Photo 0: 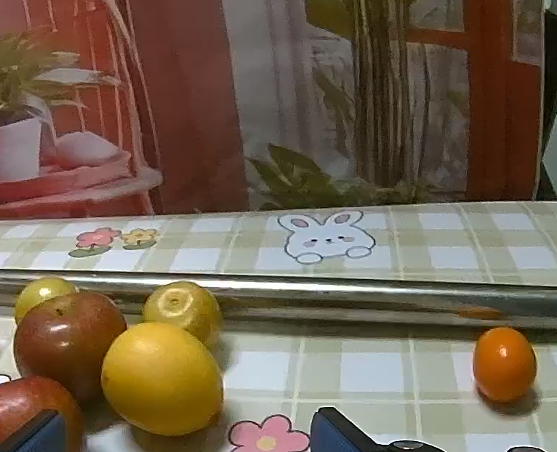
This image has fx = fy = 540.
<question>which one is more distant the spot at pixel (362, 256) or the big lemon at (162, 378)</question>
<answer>The spot at pixel (362, 256)</answer>
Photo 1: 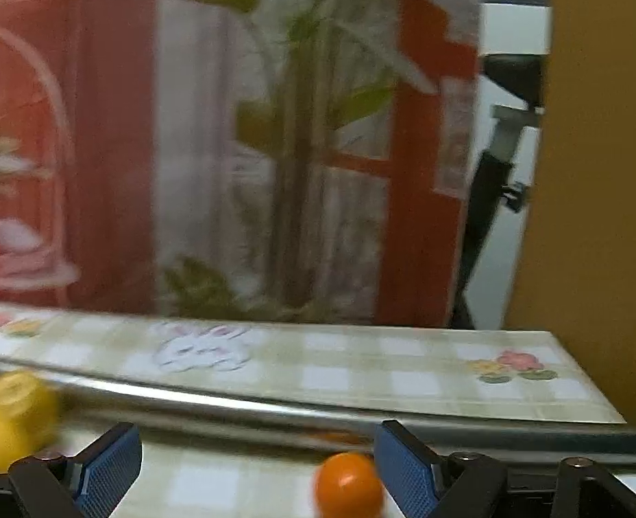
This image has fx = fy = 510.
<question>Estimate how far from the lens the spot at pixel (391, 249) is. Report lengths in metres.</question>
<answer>0.644 meters</answer>
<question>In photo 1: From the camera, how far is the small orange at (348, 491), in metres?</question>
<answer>0.216 meters</answer>
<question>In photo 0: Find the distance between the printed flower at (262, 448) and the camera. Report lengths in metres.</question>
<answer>0.254 meters</answer>
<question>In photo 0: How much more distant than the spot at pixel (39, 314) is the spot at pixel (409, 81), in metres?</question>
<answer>0.351 meters</answer>
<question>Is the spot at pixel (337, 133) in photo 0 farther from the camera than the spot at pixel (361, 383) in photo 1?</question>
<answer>Yes</answer>
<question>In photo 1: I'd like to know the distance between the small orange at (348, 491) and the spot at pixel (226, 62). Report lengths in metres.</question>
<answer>0.498 meters</answer>
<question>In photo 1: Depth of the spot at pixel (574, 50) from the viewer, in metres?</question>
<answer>0.409 meters</answer>
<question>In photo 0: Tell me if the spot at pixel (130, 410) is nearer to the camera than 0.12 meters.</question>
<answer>No</answer>
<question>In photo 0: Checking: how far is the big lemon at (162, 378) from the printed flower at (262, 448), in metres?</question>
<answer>0.063 meters</answer>
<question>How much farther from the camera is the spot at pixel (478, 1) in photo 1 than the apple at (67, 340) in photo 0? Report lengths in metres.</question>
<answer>0.304 meters</answer>
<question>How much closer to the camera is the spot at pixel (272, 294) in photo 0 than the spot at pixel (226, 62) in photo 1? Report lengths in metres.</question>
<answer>0.234 meters</answer>
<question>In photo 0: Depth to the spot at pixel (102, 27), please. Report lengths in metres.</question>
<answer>0.601 meters</answer>
